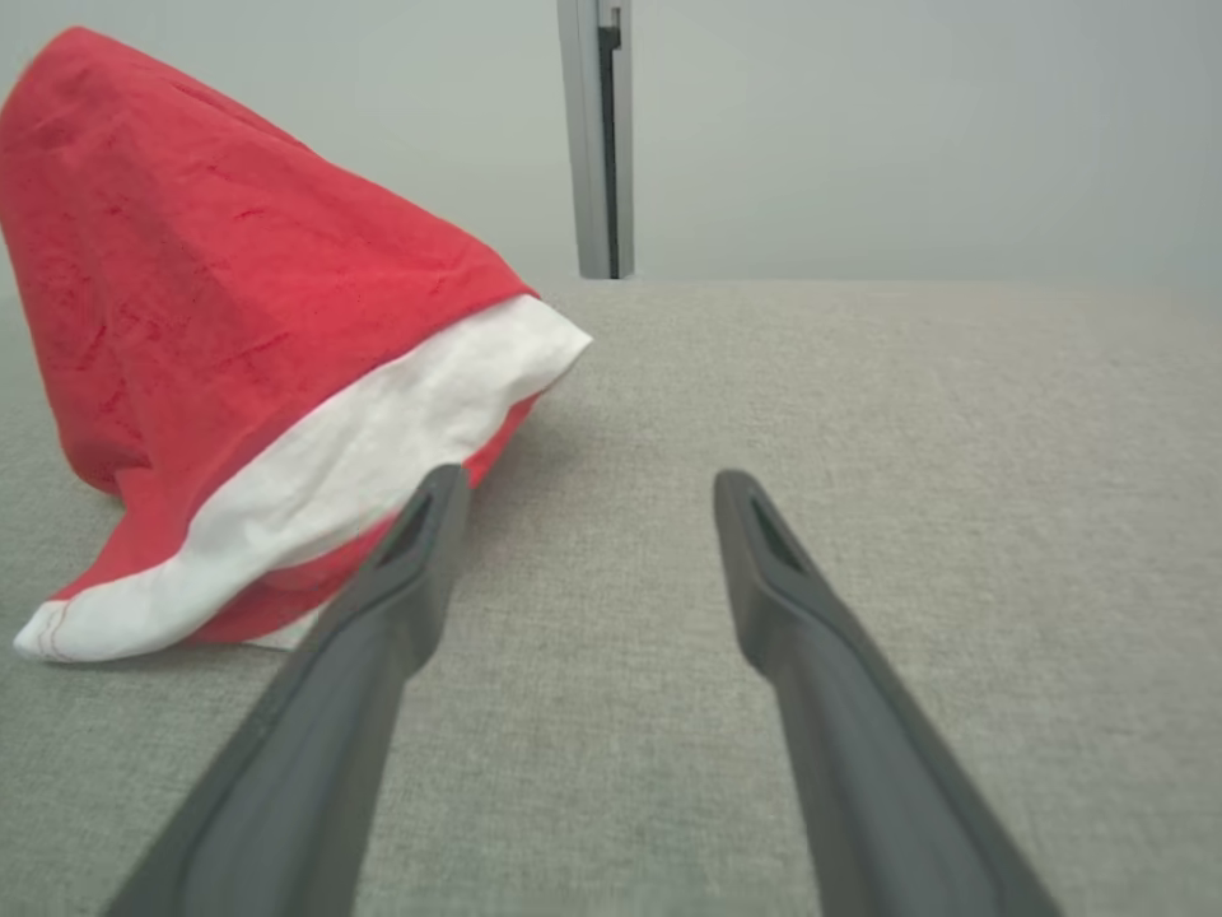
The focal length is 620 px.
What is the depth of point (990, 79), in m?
0.546
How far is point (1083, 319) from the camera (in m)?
0.332
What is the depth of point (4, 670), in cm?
18.7
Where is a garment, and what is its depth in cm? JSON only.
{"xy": [232, 333], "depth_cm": 16.7}
